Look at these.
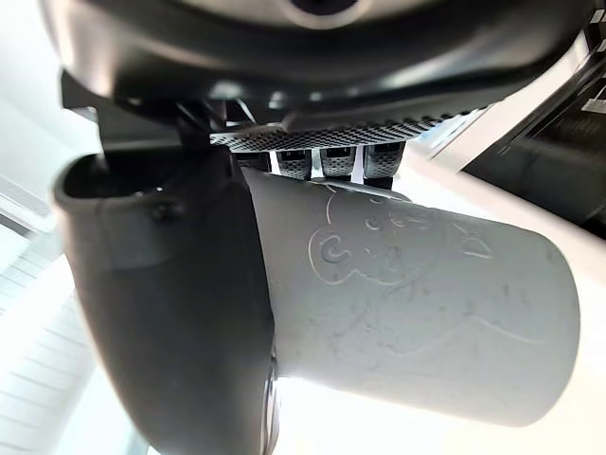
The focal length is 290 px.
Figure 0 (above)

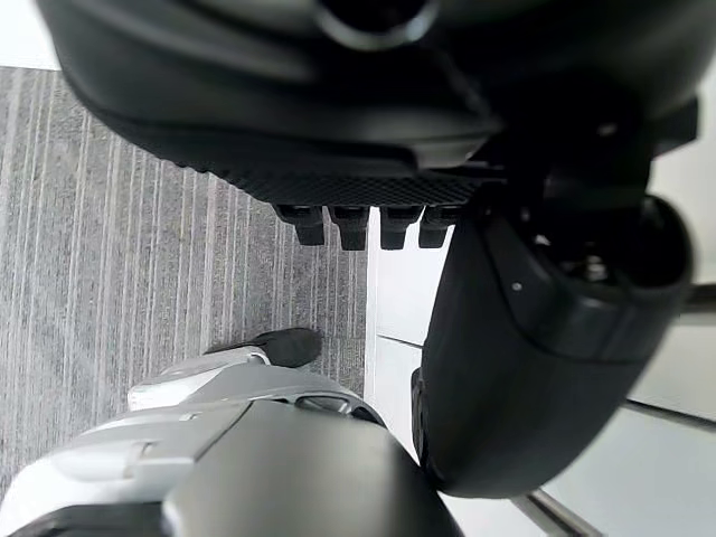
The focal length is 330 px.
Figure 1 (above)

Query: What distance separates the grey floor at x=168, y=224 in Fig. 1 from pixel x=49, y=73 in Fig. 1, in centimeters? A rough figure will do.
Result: Approximately 31 centimeters
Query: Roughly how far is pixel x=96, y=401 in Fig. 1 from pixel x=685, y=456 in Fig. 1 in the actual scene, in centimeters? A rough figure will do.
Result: Approximately 69 centimeters
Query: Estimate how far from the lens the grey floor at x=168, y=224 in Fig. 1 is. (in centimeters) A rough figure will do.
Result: Approximately 55 centimeters
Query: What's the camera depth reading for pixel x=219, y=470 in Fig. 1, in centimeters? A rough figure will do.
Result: Approximately 6 centimeters
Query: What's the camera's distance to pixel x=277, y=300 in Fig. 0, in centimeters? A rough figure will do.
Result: Approximately 7 centimeters
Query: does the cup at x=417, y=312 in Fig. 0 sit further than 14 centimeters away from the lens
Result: No
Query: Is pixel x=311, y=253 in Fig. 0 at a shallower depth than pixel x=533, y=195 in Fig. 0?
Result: Yes
